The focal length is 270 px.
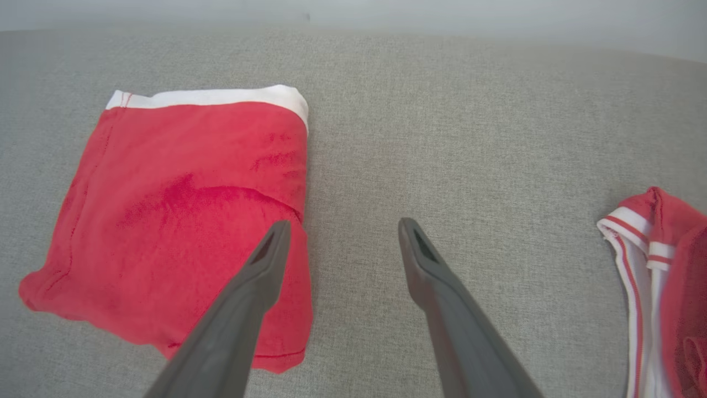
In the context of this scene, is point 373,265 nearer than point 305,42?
Yes

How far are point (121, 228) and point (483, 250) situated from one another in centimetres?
22.0

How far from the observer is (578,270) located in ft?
0.546

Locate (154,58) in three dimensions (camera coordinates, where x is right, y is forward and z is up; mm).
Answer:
(-199, 260, 161)

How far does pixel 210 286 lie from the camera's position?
143mm

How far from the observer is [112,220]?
0.506 ft

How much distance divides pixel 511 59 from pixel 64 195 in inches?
15.38

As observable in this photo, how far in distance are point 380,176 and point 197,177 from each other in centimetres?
11.7

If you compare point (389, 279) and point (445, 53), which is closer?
point (389, 279)

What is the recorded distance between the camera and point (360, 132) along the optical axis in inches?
8.22

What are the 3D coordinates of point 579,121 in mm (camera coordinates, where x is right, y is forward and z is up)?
(170, 200, 75)

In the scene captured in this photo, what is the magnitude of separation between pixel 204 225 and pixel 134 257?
0.044 meters

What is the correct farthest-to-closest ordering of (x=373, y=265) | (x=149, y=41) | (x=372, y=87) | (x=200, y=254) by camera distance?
(x=149, y=41)
(x=372, y=87)
(x=373, y=265)
(x=200, y=254)

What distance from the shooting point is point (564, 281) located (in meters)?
0.165

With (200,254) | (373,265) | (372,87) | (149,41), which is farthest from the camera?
(149,41)

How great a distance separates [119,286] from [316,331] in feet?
0.378

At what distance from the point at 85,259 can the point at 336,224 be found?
0.150 meters

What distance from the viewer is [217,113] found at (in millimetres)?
175

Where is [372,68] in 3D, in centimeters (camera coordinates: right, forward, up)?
(1.5, 23.3, 13.1)

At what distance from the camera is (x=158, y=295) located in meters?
0.144

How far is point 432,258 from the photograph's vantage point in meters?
0.091

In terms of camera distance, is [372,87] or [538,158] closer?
[538,158]

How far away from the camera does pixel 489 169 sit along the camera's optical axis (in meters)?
0.191
